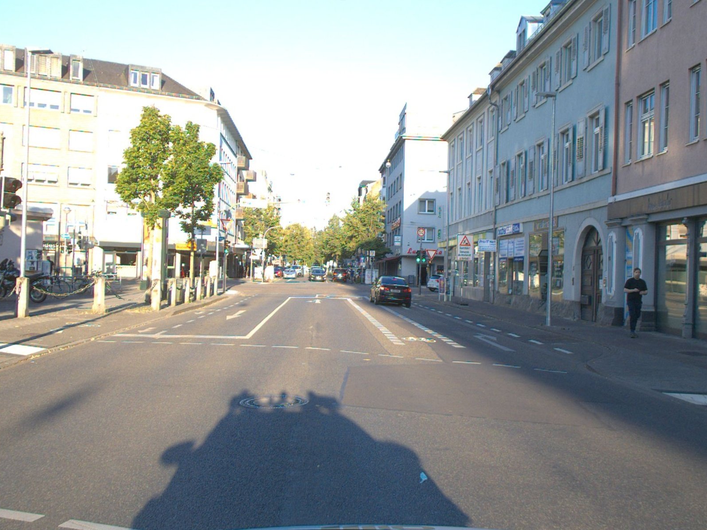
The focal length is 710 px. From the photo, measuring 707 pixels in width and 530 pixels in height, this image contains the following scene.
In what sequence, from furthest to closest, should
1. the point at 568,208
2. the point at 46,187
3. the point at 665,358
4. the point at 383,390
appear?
the point at 46,187, the point at 568,208, the point at 665,358, the point at 383,390

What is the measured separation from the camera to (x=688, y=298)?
18712 mm

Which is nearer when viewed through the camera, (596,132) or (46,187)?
(596,132)

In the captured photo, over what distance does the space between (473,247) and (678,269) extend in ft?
51.9

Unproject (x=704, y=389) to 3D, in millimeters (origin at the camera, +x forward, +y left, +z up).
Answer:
(10533, -5119, -1736)

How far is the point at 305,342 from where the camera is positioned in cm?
1475

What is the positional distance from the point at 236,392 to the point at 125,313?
15540 millimetres

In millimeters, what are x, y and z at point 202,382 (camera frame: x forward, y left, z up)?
(9416, 2007, -1486)

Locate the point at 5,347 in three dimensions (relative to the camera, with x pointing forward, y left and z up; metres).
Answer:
(13.32, 6.55, -1.48)

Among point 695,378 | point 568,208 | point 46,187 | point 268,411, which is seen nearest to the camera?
point 268,411

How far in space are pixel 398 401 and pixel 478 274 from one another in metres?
34.4

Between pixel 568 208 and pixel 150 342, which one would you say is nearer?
pixel 150 342

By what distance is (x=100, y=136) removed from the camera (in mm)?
64065

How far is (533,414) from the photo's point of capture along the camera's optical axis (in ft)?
26.0

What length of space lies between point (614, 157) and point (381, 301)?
1488 centimetres

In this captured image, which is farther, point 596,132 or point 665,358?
point 596,132

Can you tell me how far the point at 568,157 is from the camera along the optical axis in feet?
89.3

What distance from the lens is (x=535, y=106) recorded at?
1255 inches

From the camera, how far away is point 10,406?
25.6ft

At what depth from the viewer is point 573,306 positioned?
26507mm

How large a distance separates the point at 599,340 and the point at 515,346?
2.33 meters

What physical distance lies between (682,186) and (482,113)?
965 inches

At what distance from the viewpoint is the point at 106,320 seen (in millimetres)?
20332
